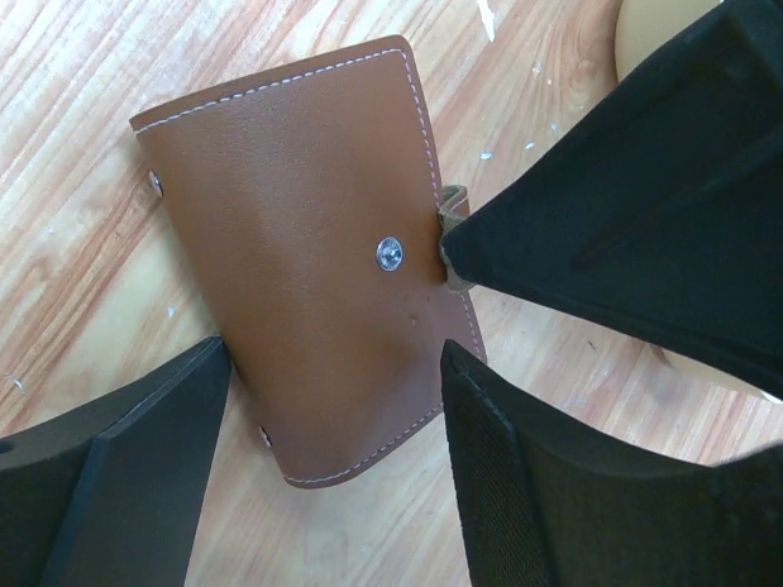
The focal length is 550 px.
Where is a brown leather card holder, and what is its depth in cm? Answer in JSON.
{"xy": [292, 153], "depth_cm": 13.3}
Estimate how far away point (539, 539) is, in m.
0.066
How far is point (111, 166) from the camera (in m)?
0.135
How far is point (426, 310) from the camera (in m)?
0.158
